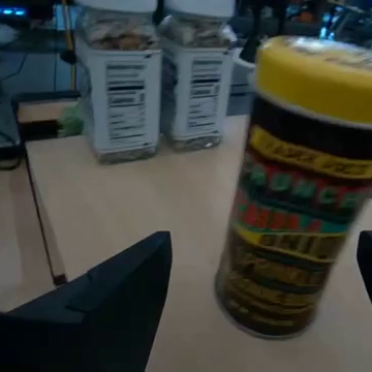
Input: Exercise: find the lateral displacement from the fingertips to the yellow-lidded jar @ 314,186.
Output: About 14 millimeters right.
